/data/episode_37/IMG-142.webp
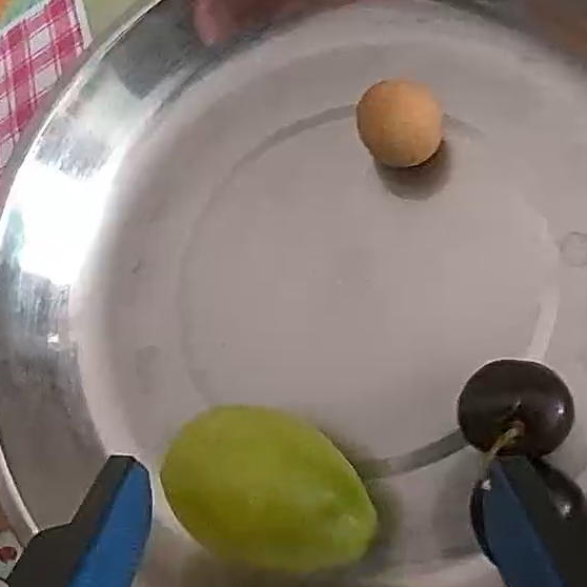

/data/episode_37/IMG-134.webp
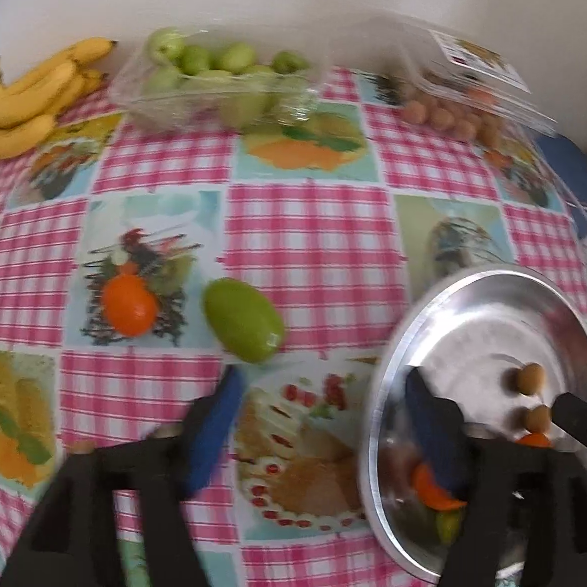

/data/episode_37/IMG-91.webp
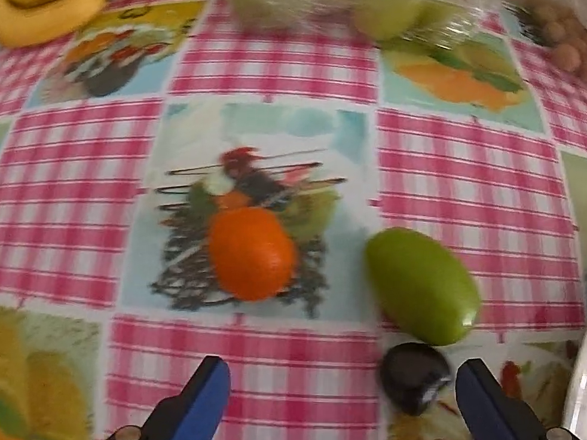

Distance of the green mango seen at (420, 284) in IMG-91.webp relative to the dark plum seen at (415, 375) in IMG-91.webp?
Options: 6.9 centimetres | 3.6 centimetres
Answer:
3.6 centimetres
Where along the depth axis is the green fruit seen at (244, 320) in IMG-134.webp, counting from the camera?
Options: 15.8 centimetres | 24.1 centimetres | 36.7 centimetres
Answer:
15.8 centimetres
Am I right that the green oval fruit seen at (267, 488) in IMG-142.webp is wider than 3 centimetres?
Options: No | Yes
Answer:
Yes
